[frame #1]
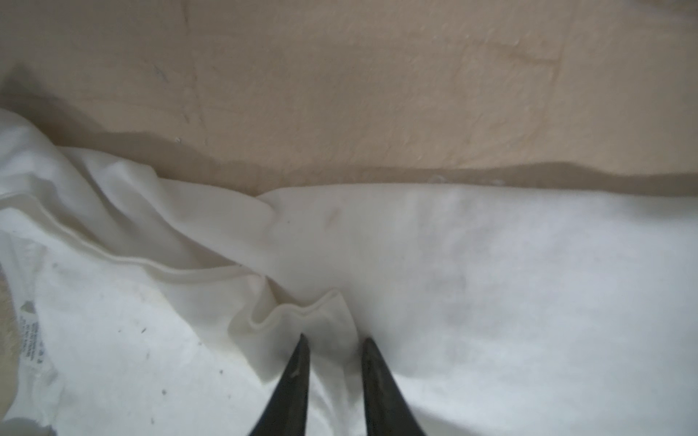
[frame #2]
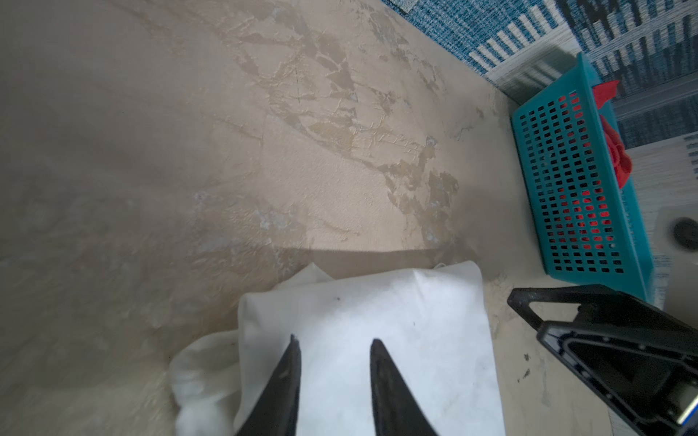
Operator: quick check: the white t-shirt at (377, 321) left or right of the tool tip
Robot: Going by the photo, right.
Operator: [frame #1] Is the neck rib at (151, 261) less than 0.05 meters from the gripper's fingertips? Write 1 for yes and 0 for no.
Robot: 0
